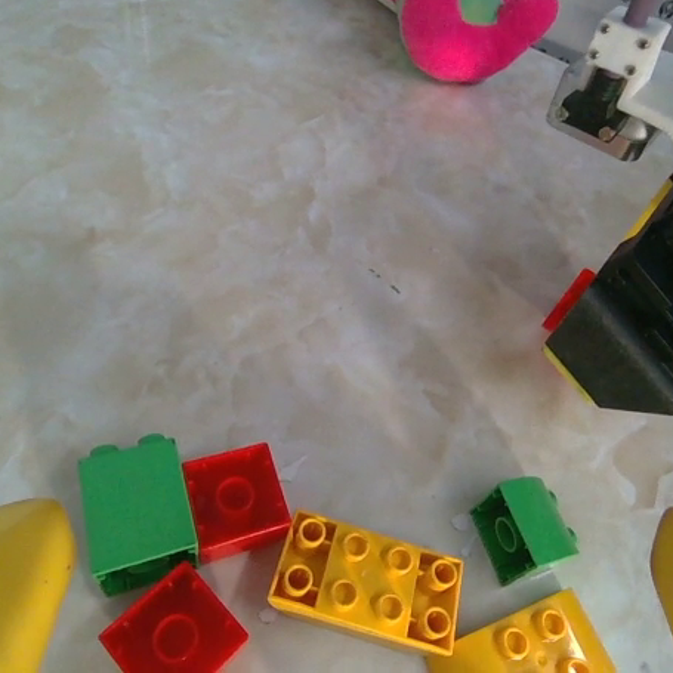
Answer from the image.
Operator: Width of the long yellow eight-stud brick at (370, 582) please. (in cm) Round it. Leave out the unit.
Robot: 3
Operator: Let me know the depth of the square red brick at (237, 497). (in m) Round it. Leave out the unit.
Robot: 0.20
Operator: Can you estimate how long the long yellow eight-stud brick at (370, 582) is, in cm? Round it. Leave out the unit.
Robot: 6
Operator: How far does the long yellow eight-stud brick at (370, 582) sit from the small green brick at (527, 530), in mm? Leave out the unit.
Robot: 59
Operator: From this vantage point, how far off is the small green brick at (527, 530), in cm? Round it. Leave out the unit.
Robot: 21
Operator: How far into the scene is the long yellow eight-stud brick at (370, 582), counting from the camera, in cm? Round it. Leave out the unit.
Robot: 20
